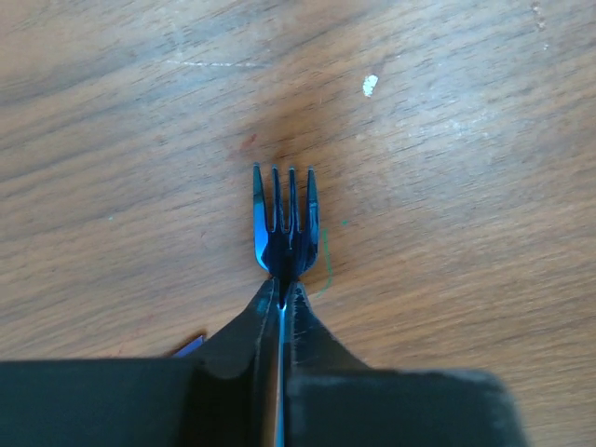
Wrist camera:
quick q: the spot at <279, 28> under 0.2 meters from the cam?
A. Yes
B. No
A.
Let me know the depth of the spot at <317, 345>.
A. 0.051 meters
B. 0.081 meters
B.
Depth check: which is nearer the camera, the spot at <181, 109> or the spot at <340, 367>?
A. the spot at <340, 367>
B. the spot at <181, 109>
A.
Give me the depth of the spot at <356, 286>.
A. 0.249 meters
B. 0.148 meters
B.
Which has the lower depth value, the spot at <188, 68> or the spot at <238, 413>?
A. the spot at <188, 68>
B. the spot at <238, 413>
B.
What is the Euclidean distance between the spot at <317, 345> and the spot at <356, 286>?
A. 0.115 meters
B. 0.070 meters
B.
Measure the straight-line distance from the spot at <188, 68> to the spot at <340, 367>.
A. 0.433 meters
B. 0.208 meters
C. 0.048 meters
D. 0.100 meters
D.
